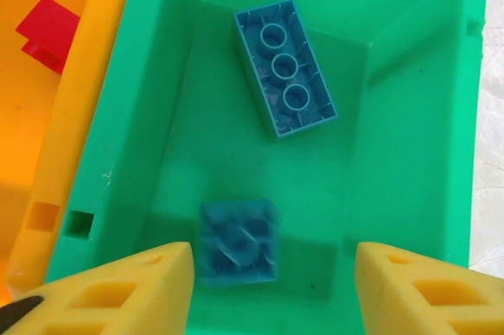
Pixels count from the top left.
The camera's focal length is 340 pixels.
the red brick at (47, 33) lateral offset from jaws ... left by 9.3 cm
the green bin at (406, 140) side relative to gripper (left/right) ... right
jaw alignment to the long blue brick at (285, 66) ... right by 0.6 cm, then up by 2.8 cm
the small blue brick at (239, 241) lateral offset from jaws ... left by 1.4 cm
gripper advance to level with the green bin ... 5.5 cm
